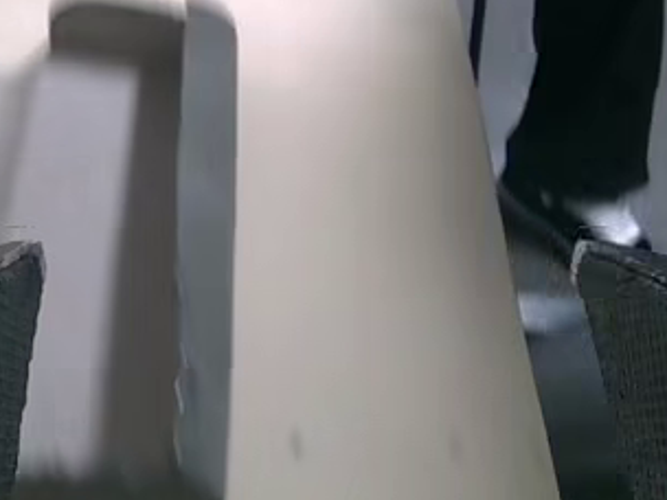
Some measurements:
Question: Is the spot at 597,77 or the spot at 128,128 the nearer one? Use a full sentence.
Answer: Depth-wise, of the spot at 597,77 and the spot at 128,128, the nearer is the spot at 128,128.

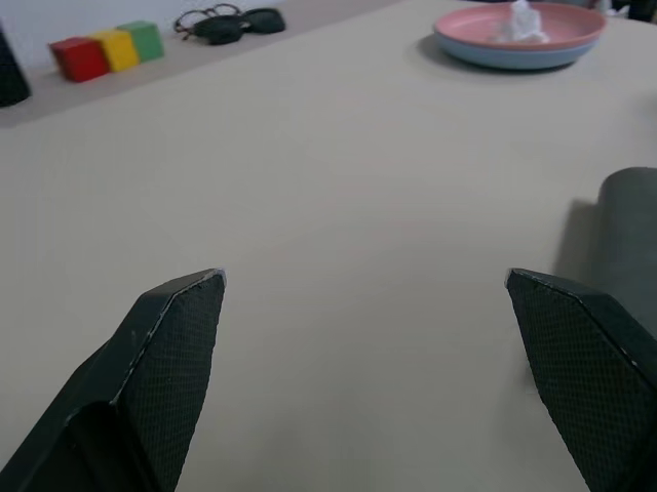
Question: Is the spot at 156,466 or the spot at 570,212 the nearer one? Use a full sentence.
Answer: Depth-wise, of the spot at 156,466 and the spot at 570,212, the nearer is the spot at 156,466.

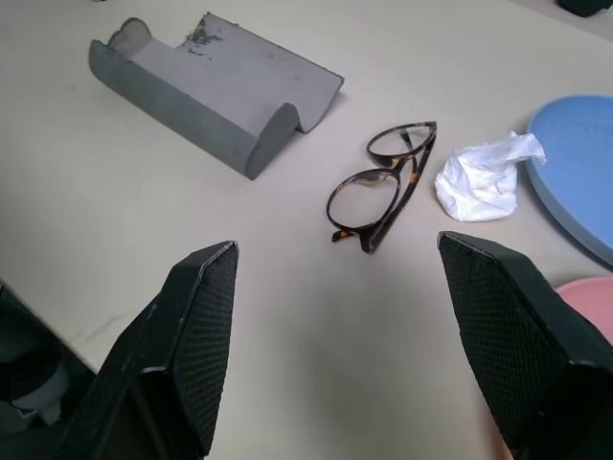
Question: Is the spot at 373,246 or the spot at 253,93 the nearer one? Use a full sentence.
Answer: Depth-wise, of the spot at 373,246 and the spot at 253,93, the nearer is the spot at 373,246.

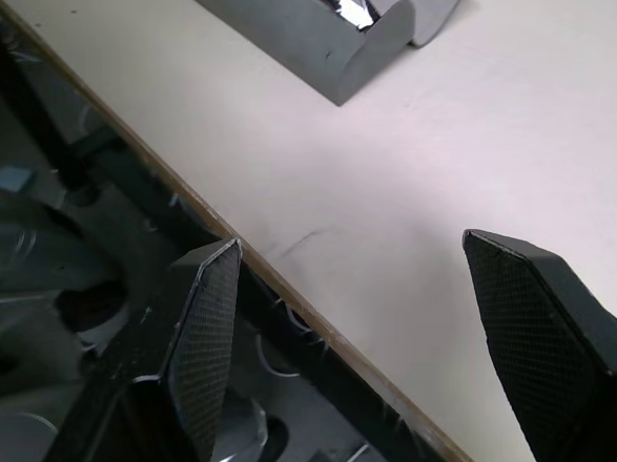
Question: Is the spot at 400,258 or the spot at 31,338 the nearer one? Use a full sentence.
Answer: Depth-wise, of the spot at 400,258 and the spot at 31,338, the nearer is the spot at 400,258.

